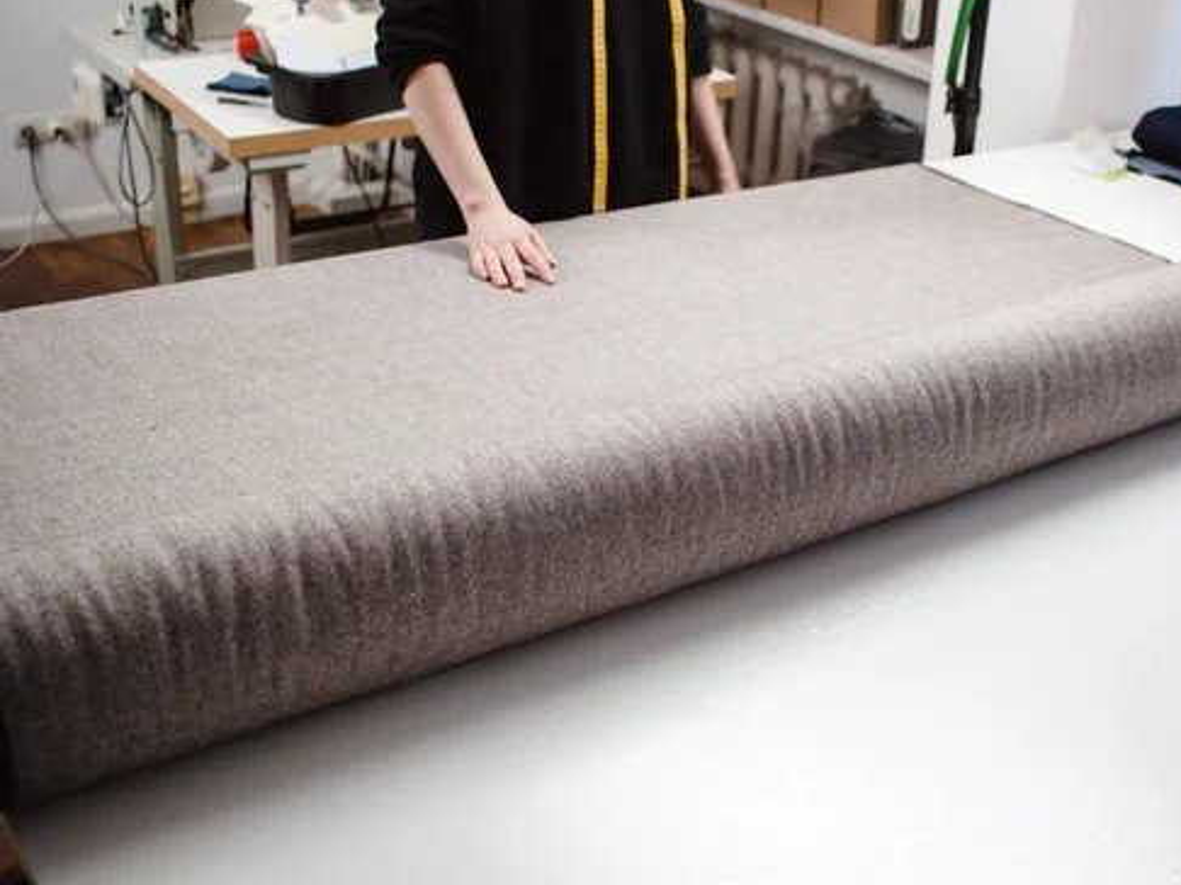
<question>Give an estimate of the overall length of the tailor's workspace table seen at (232, 139). Measure in metres. Digits only.</question>
<answer>1.20</answer>
